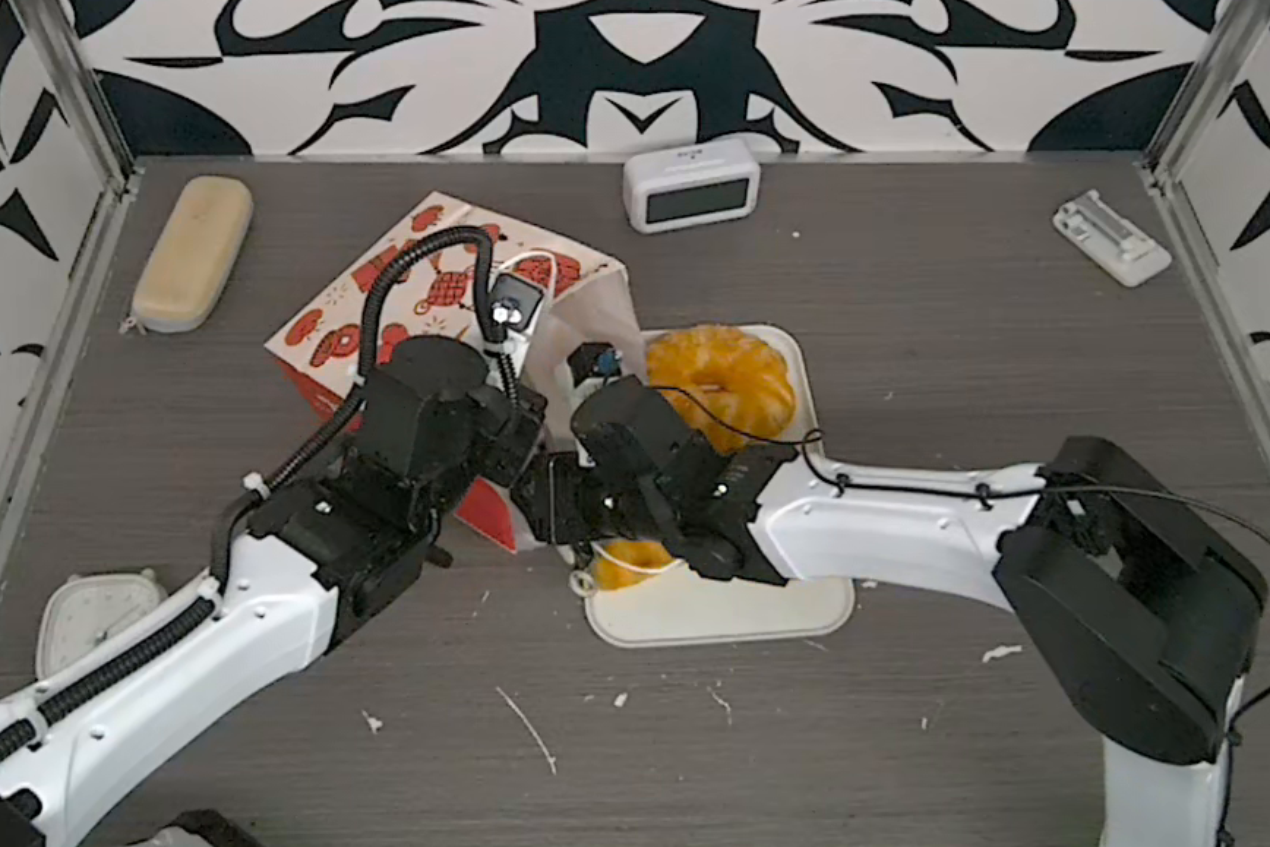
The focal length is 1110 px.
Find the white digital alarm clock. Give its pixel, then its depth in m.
(719, 185), 1.114 m
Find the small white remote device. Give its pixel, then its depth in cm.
(1121, 247), 113.5 cm
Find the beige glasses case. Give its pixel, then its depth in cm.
(198, 247), 110.8 cm
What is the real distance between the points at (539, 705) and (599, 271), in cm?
34.1
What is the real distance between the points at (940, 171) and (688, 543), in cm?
71.5
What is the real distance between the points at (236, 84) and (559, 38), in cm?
35.5
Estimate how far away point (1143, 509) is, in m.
0.52
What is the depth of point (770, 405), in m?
0.99
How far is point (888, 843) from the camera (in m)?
0.80
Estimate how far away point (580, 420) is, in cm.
72.7
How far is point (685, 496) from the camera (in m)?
0.72
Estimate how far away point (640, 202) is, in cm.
112.7
